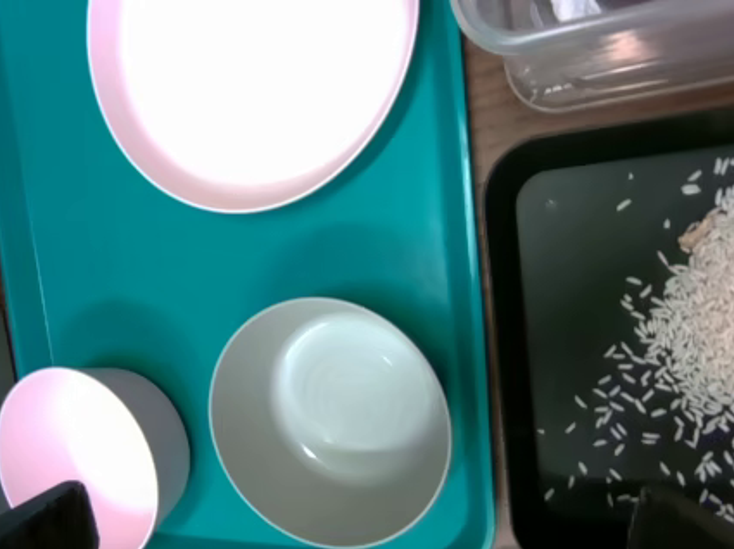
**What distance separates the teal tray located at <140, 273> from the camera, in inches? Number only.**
13.5

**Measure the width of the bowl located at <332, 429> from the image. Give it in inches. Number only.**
4.9

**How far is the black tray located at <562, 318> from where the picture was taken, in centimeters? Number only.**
26.3

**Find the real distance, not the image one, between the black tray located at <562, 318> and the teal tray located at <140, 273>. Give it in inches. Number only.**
9.6

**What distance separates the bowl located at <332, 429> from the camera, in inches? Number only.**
12.1

